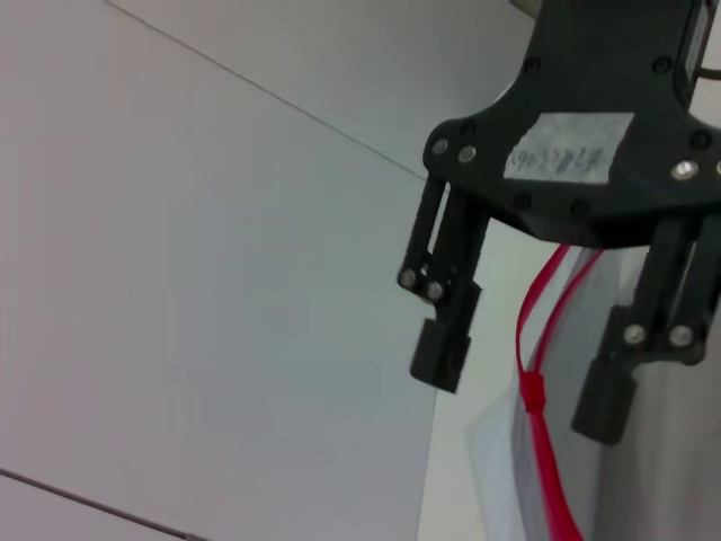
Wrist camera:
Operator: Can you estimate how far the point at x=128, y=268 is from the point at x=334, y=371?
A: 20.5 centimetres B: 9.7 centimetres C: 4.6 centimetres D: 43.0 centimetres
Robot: A: 20.5 centimetres
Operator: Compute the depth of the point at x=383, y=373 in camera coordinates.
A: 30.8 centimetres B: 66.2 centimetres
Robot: B: 66.2 centimetres
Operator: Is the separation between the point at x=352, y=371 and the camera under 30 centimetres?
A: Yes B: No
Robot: B: No
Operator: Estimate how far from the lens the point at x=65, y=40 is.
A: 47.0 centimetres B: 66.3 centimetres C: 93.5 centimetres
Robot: B: 66.3 centimetres
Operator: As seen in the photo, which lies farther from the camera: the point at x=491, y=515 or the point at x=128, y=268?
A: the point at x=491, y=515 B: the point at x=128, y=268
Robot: B: the point at x=128, y=268
